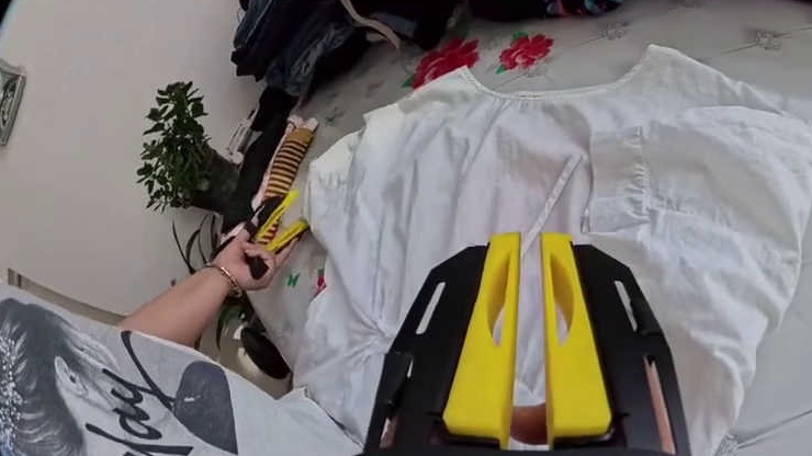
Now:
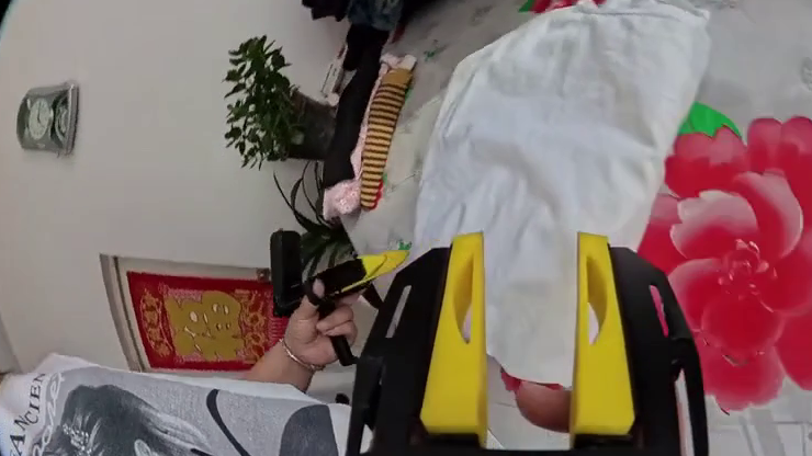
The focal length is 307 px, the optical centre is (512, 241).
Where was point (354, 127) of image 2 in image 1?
[258, 175]
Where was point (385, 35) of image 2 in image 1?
[294, 100]
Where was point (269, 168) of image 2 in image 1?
[170, 214]
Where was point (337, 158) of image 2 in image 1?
[240, 201]
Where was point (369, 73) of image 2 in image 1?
[276, 132]
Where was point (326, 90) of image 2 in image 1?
[232, 148]
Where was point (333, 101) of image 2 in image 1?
[236, 159]
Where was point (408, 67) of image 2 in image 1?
[311, 128]
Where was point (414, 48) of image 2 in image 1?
[317, 113]
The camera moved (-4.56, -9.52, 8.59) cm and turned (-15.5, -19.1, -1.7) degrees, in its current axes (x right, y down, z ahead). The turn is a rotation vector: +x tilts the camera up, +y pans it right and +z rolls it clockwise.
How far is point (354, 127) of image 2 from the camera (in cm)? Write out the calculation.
Same point in image 1: (258, 175)
Lens distortion: too large to triangulate
Depth ≈ 58.1 cm
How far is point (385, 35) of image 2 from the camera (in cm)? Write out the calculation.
Same point in image 1: (294, 100)
Lens distortion: too large to triangulate
Depth ≈ 74.9 cm
